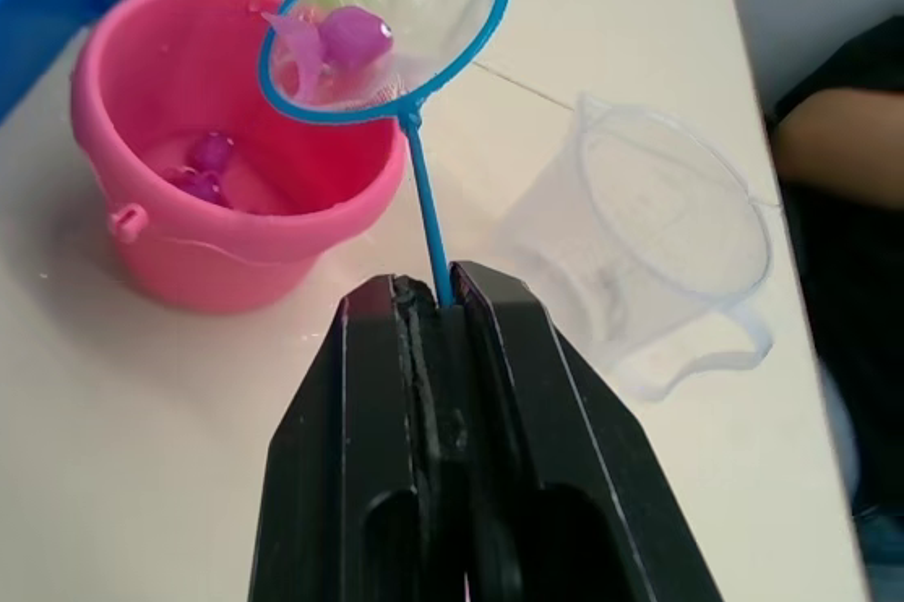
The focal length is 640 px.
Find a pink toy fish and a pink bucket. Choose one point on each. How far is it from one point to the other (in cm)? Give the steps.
Pink toy fish: pixel (349, 38), depth ≈ 18.8 cm
Pink bucket: pixel (166, 73), depth ≈ 23.9 cm
Offset in the image plane ≈ 7.2 cm
Depth offset = 23.9 − 18.8 = 5.1 cm
Straight-line distance = √(offset in the image plane² + depth offset²) = √(7.2² + 5.1²) = 8.8 cm
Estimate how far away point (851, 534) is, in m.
0.32
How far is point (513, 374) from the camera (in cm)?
6.4
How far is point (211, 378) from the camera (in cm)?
24.2
